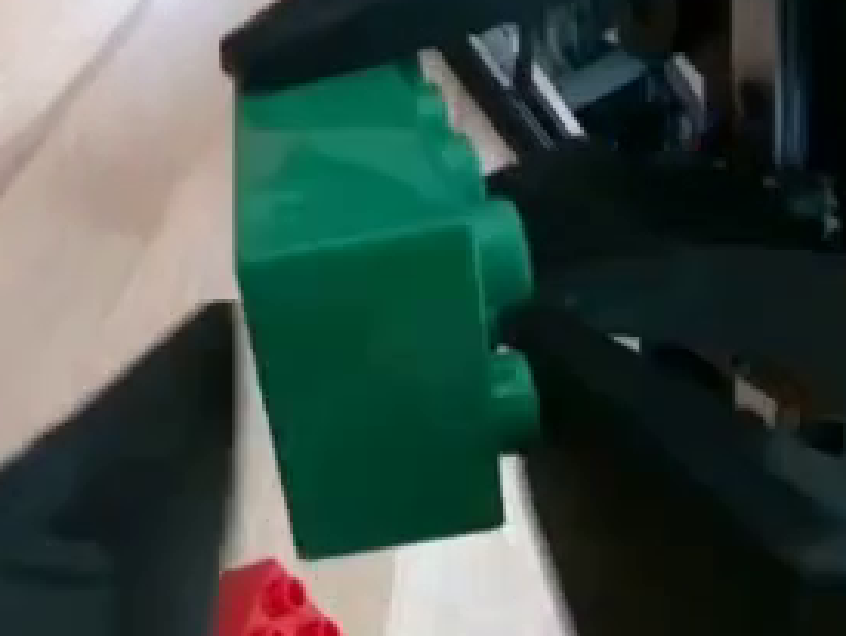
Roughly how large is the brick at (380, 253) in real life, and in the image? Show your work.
Actual size ≈ 5.1 cm
Opposite edges: (345, 76), (437, 539)
Size in pixels = √((437 − 345)² + (539 − 76)²) = 472 px
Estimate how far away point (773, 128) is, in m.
0.152
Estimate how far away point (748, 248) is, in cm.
13.8
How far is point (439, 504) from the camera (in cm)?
9.3
